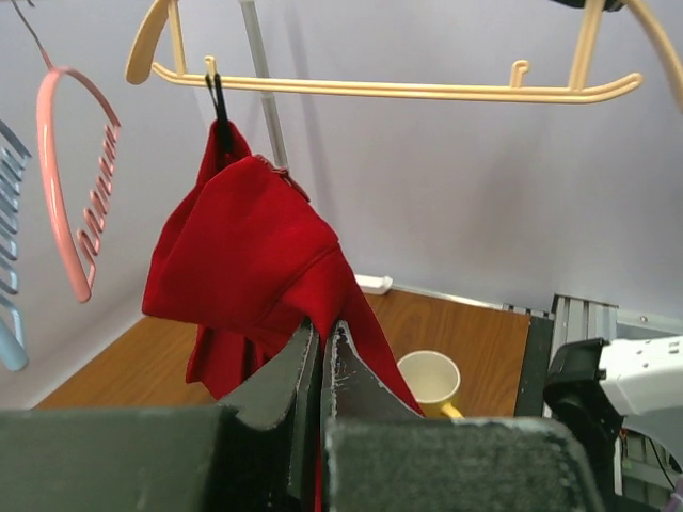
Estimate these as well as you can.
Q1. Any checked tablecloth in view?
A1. nope

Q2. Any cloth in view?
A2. yep

